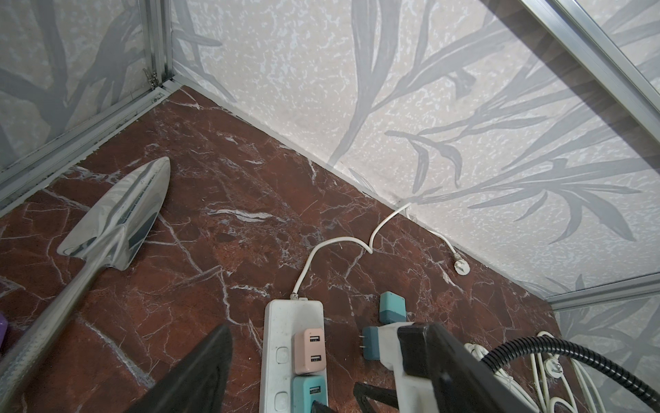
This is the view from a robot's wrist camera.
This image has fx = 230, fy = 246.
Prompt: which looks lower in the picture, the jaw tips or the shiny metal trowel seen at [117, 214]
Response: the jaw tips

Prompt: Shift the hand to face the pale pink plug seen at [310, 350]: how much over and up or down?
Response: 2.1 cm to the left, 16.3 cm down

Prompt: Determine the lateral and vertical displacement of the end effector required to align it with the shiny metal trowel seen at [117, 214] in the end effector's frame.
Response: 26.1 cm to the left, 5.1 cm down

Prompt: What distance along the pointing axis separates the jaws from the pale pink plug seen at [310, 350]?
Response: 10.0 cm

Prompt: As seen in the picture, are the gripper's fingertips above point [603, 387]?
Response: yes

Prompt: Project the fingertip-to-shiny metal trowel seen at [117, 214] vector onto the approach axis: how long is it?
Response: 18.9 cm

